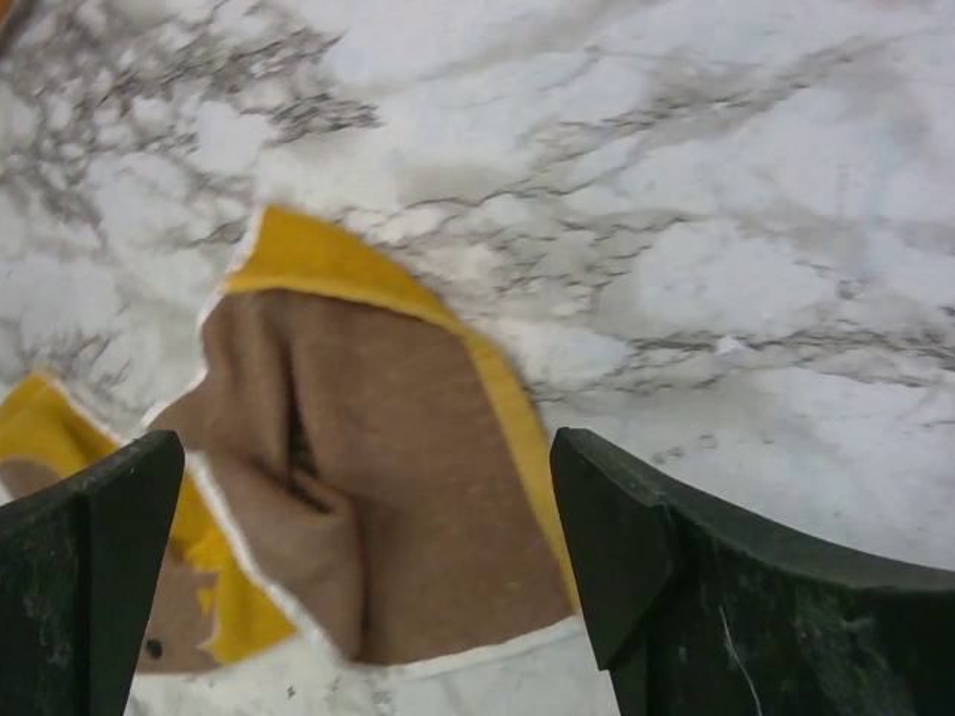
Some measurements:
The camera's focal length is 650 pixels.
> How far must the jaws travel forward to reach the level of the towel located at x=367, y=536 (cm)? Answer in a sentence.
To be level with the towel, the gripper must still advance 4.5 centimetres.
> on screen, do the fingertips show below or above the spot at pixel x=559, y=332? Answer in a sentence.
The fingertips appear below the spot at pixel x=559, y=332 in the frame.
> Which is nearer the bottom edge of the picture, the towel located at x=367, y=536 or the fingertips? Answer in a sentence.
The towel located at x=367, y=536 is nearer the bottom of the picture than the fingertips.
